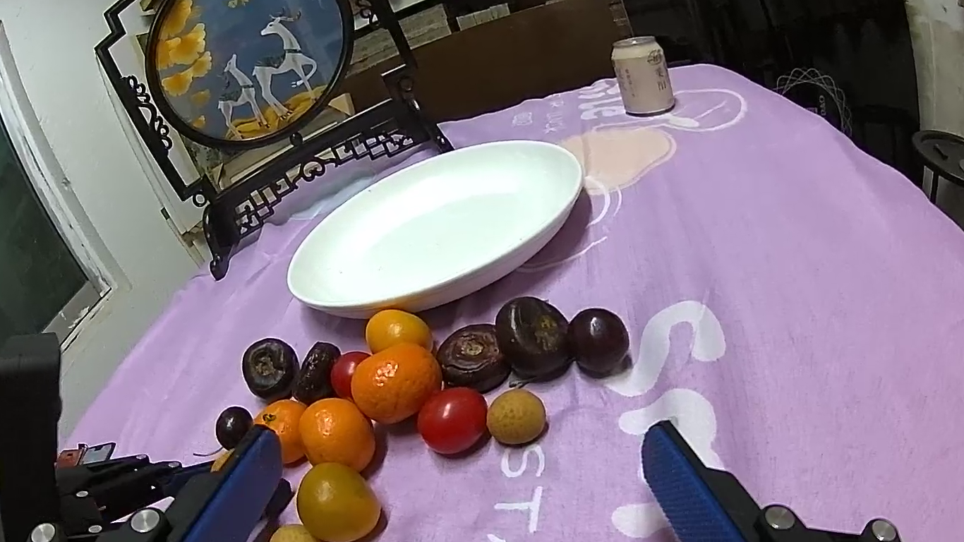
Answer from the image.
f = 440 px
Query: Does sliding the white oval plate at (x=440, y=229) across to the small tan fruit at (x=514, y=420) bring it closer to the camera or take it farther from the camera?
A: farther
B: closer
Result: B
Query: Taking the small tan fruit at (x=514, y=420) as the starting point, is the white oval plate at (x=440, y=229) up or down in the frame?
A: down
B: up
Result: B
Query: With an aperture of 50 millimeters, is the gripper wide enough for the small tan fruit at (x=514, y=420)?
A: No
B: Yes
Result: B
